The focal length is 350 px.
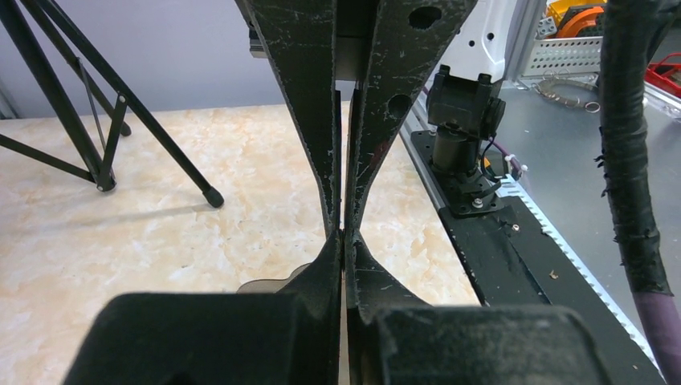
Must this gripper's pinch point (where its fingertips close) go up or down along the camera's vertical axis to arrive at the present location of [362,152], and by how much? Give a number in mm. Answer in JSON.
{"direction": "up", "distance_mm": 33}

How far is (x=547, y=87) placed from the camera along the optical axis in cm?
72.6

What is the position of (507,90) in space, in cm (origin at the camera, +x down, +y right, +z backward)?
(-21.5, 34.0, -72.4)

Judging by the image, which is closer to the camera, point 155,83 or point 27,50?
point 27,50

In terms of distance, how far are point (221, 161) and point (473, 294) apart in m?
0.393

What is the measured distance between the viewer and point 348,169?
0.128 m

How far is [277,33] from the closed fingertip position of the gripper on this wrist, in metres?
0.089

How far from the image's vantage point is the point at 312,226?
425 mm

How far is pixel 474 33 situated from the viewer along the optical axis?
369 millimetres

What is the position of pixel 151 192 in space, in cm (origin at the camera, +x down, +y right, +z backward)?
(0.1, -26.5, -46.9)

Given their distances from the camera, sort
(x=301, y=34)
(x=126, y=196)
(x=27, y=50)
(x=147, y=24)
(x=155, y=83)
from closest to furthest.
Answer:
(x=301, y=34) < (x=27, y=50) < (x=126, y=196) < (x=147, y=24) < (x=155, y=83)

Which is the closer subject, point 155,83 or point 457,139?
point 457,139

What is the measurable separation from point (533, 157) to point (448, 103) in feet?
0.727

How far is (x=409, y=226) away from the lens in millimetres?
427

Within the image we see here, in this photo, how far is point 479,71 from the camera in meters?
0.379

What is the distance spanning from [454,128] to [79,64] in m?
0.484

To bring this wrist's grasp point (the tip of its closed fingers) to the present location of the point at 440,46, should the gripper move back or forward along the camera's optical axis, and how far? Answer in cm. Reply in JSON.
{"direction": "back", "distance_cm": 6.2}

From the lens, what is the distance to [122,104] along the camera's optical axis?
367 millimetres

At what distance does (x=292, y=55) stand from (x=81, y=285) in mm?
396

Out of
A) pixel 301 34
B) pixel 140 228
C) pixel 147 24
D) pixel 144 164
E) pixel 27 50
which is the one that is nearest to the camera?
pixel 301 34

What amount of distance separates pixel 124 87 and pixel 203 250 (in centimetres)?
19.3

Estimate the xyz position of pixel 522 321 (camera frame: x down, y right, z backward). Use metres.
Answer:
(0.012, 0.017, -0.033)

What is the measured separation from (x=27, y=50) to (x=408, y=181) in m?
0.452

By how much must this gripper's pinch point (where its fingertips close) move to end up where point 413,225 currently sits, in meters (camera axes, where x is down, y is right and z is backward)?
(0.022, 0.083, -0.280)

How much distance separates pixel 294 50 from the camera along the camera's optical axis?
9.0 cm

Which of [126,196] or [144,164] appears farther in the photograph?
[144,164]

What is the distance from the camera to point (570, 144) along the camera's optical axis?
0.567 meters
